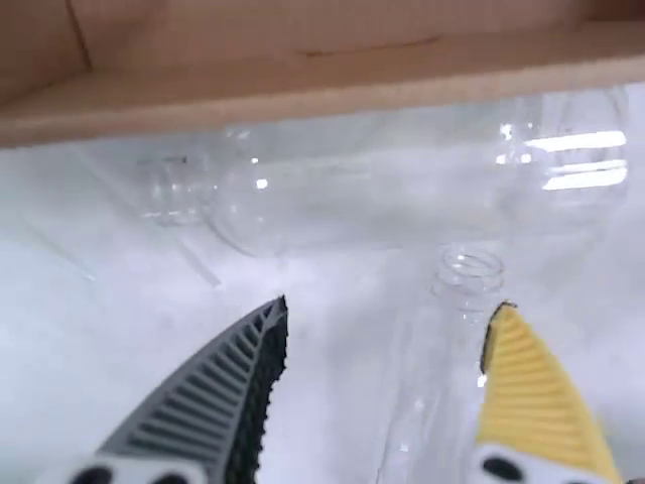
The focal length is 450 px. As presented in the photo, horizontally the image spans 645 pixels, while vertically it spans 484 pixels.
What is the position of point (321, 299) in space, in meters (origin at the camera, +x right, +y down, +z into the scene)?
(-0.001, 0.021, 0.166)

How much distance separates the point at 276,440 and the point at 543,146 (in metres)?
0.15

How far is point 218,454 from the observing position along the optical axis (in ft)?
0.26

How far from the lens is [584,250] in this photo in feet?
0.51

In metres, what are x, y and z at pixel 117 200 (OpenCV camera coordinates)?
(-0.068, -0.014, 0.150)

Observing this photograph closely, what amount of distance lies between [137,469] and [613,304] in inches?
6.38

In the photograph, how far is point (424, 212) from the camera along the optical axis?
15.1cm

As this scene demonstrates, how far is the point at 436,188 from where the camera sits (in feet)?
0.48

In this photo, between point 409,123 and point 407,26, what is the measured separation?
0.03m

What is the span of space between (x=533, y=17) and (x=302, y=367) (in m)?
0.14

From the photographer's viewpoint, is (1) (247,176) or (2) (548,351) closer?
(2) (548,351)

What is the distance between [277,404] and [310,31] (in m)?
0.14

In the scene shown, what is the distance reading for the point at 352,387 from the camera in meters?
0.18

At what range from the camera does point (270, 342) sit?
0.373 ft

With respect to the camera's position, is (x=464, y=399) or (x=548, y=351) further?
(x=464, y=399)

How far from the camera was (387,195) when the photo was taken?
0.15 m

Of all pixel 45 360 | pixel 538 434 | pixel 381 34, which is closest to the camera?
pixel 538 434

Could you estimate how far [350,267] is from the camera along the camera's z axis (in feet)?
0.53

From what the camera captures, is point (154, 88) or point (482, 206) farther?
point (482, 206)

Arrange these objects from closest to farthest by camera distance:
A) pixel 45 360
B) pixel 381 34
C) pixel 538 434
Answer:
pixel 538 434 < pixel 381 34 < pixel 45 360

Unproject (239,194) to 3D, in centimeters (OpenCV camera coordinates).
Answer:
(-2.8, -1.6, 14.9)

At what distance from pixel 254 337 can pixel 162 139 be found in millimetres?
71

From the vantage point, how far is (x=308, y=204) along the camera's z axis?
150 millimetres
